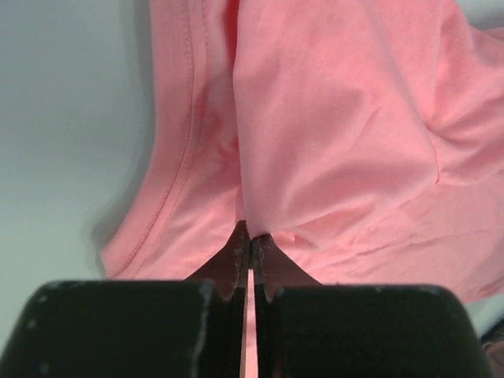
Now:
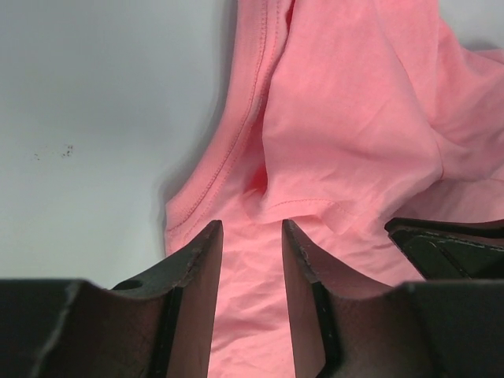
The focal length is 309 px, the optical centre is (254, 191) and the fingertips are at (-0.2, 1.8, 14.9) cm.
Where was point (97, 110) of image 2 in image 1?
out of view
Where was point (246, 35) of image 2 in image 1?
[165, 48]
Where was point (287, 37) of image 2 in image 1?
[233, 40]
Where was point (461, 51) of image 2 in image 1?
[469, 34]
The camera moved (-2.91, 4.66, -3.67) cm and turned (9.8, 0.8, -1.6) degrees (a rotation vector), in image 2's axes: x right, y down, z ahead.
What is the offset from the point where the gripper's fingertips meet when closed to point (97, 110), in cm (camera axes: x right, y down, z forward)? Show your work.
In image 1: out of view, so can't triangulate
Depth by eye ≈ 15.5 cm
Right of the camera = (x - centre x) × depth / focal length = (97 - 254) × 15.5 / 309 = -7.9 cm
Down from the camera = (y - centre y) × depth / focal length = (110 - 191) × 15.5 / 309 = -4.1 cm
From the fingertips = (right, down, depth) - fingertips = (-7.9, -4.1, 15.5) - (-0.2, 1.8, 14.9) = (-7.7, -5.9, 0.6) cm
Between the fingers? no
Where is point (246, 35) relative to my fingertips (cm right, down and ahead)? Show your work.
In image 1: (165, 48)
Lens distortion: small
With the camera's turn undone = (165, 48) rotated by (-9.8, -0.8, 1.6) degrees = (169, 105)
Parallax in x = 169 - 246 = -77 px
Pixels from centre = 169 - 254 = -85 px
Depth = (focal length × move right - pixels from centre × move ahead) / parallax = (309 × (-2.91) - (-85) × (-3.67)) / (-77) = (-899.19 - 311.95) / (-77) = -1211.14 / (-77) = 15.7 cm
Right of the camera = (x - centre x) × depth / focal length = (246 - 254) × 15.7 / 309 = -0.4 cm
Down from the camera = (y - centre y) × depth / focal length = (35 - 191) × 15.7 / 309 = -7.9 cm
From the fingertips = (right, down, depth) - fingertips = (-0.4, -7.9, 15.7) - (-0.2, 1.8, 14.9) = (-0.2, -9.7, 0.8) cm
Between the fingers? no
